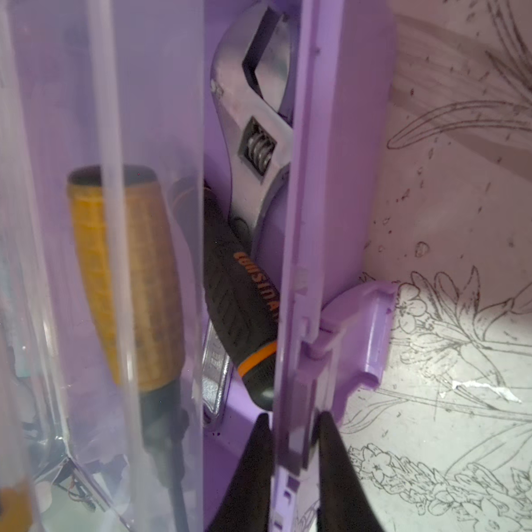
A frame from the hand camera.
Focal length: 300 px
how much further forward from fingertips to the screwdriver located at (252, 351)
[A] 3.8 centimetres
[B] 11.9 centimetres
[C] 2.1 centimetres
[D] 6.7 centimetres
[A]
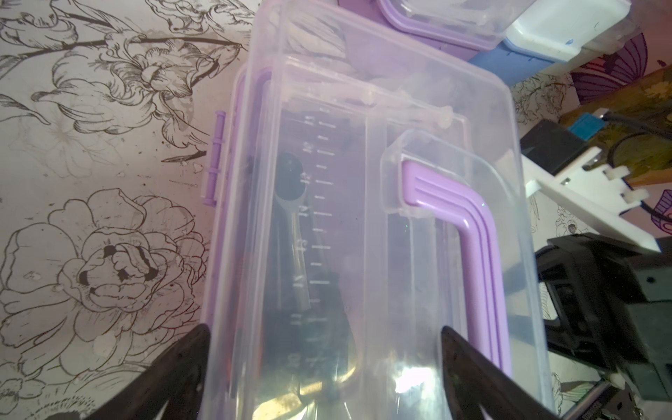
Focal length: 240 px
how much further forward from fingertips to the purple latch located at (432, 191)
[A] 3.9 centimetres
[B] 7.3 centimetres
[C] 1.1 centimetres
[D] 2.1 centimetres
[A]
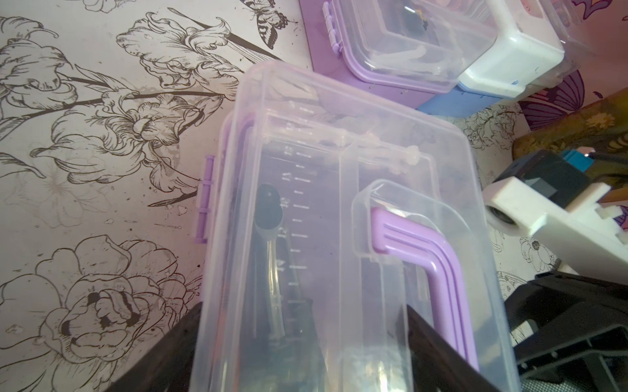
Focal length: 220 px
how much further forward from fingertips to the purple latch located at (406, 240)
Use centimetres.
1.8 centimetres.
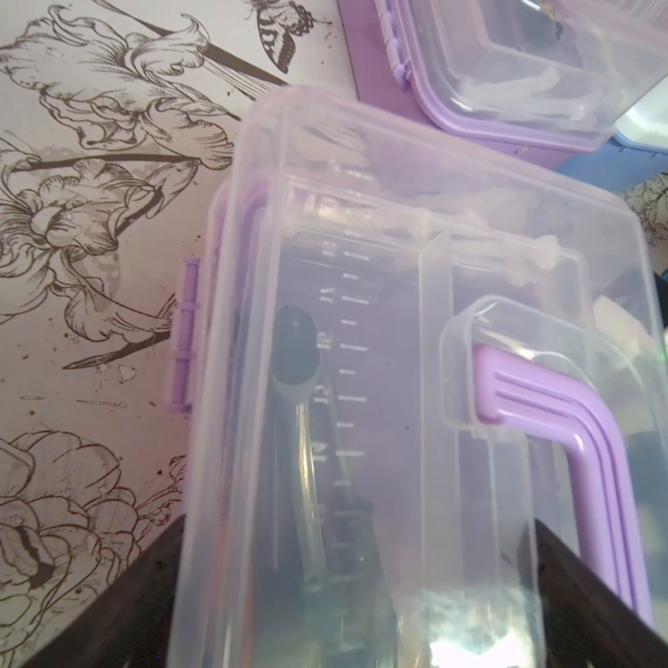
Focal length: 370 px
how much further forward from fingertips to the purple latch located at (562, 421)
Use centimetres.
1.8 centimetres.
